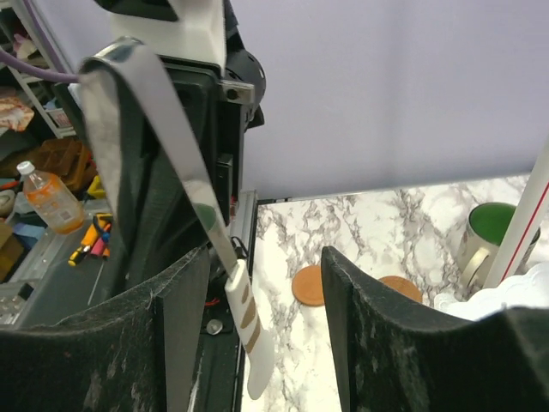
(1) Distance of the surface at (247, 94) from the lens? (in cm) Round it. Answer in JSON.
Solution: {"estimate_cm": 17}
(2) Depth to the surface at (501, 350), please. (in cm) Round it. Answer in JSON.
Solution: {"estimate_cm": 3}
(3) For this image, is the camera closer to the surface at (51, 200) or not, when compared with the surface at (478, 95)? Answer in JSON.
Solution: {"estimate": false}
